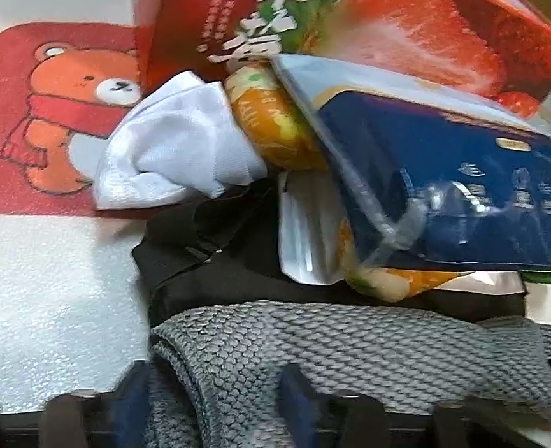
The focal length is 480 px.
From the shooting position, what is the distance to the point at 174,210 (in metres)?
0.190

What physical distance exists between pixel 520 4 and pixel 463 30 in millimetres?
133

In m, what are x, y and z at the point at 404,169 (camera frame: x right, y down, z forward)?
(0.043, -0.018, 0.155)

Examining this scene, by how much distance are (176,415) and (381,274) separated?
87mm

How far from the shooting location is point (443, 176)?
15.8 cm

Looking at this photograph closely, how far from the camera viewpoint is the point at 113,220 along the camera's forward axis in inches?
7.78

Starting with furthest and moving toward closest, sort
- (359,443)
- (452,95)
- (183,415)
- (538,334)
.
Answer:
(452,95), (538,334), (183,415), (359,443)

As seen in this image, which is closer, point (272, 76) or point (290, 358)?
point (290, 358)

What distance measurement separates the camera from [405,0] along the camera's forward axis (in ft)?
0.778

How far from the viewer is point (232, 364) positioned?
0.440 feet

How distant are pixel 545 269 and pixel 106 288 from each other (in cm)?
18.4

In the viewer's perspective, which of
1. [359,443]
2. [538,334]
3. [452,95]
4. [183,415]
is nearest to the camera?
[359,443]

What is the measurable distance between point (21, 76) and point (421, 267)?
230 mm

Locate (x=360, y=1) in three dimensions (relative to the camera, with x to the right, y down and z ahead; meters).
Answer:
(0.048, -0.119, 0.234)

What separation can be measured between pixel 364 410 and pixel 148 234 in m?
0.123

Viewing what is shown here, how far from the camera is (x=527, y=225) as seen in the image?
0.568 ft

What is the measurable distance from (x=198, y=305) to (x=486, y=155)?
0.122 m

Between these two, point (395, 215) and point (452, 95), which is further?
point (452, 95)

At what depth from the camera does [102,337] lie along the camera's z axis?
0.163m

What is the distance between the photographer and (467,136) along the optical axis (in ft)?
0.570

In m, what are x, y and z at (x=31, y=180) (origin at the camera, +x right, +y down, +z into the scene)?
(-0.109, -0.021, 0.195)

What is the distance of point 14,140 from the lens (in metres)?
0.205

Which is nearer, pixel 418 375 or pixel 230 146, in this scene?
pixel 418 375
